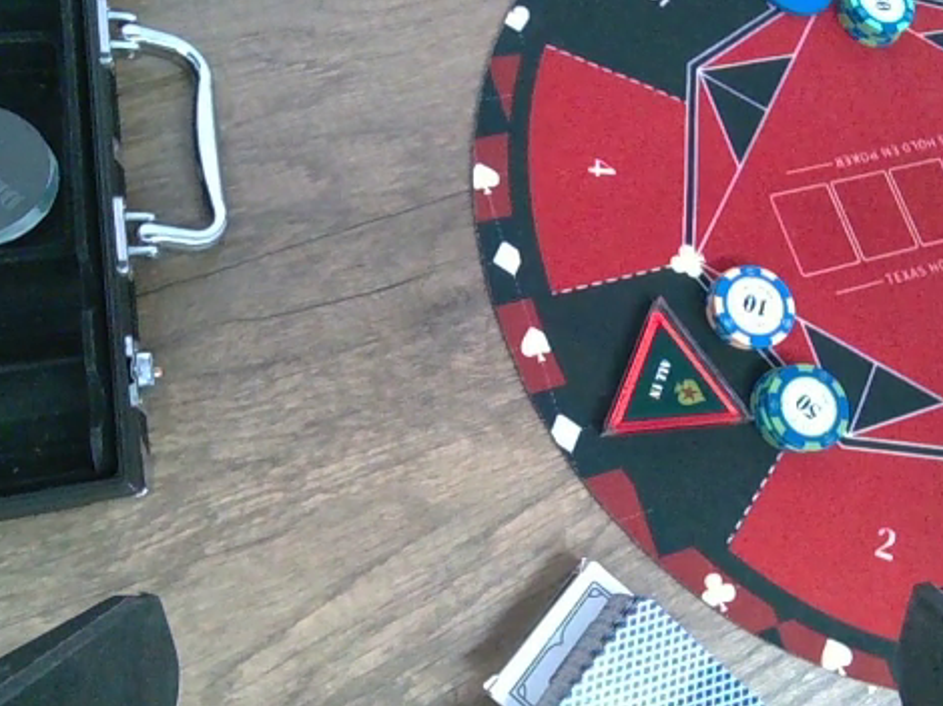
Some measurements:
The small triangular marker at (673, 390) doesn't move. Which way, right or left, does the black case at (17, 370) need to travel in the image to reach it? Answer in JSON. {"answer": "right"}
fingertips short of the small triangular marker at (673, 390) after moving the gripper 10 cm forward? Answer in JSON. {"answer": true}
